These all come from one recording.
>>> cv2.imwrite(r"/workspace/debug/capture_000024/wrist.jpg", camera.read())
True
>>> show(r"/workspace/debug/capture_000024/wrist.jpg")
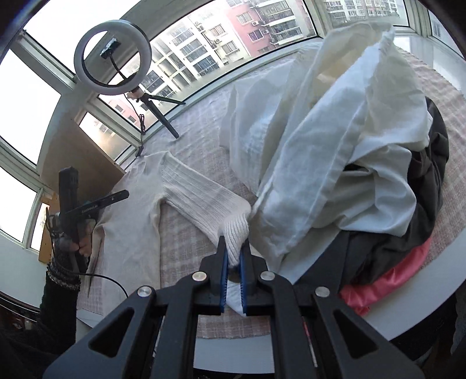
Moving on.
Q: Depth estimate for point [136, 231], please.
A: Roughly 0.435 m.
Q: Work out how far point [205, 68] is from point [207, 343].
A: Close to 0.789 m.
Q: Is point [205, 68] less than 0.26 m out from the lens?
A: no
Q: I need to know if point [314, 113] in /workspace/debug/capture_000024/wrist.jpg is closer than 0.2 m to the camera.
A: yes
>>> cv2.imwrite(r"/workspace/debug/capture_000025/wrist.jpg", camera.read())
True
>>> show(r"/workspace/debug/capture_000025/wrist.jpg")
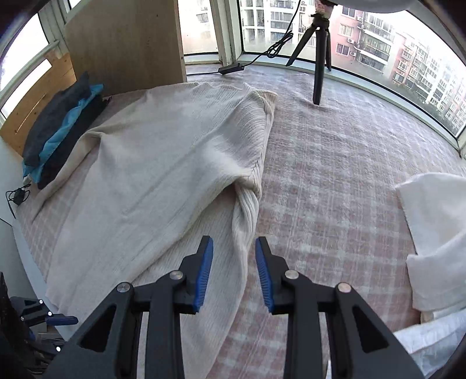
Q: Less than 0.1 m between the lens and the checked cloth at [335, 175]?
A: no
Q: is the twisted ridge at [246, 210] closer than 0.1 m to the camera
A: no
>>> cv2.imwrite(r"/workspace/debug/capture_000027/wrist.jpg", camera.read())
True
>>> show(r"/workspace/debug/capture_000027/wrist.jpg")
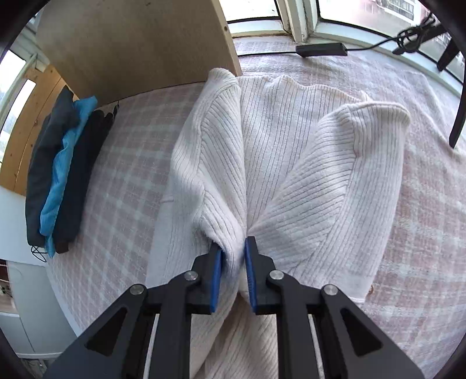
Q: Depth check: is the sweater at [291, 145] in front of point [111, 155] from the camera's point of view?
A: yes
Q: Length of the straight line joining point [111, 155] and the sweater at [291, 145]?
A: Approximately 0.284 m.
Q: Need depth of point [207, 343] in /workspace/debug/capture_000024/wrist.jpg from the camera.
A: Looks like 0.220 m.
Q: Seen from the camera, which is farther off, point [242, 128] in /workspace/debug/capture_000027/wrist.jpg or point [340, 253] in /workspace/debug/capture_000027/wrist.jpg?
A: Point [242, 128] in /workspace/debug/capture_000027/wrist.jpg.
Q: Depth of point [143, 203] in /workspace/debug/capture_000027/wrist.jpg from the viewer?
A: 0.195 m or so.
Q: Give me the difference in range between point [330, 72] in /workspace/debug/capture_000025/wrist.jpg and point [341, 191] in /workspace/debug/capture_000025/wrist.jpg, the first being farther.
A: Point [330, 72] in /workspace/debug/capture_000025/wrist.jpg sits 0.134 m further back.
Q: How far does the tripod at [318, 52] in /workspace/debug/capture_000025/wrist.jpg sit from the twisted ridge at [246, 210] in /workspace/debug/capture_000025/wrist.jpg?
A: The distance is about 0.315 m.
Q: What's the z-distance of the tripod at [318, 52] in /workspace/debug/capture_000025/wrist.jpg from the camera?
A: Roughly 0.226 m from the viewpoint.
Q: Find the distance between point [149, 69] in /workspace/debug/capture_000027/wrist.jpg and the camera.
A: Approximately 0.219 m.
